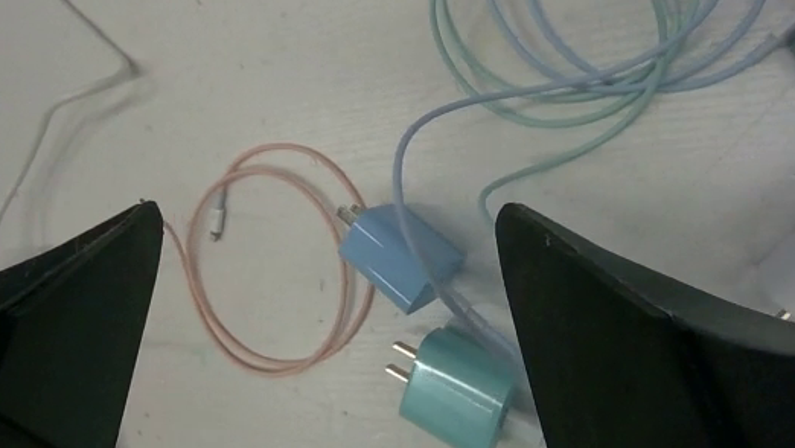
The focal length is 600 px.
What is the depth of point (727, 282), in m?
0.227
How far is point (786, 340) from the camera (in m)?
0.065
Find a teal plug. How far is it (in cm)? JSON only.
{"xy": [459, 392], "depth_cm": 25.4}
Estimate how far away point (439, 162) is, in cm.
28.8
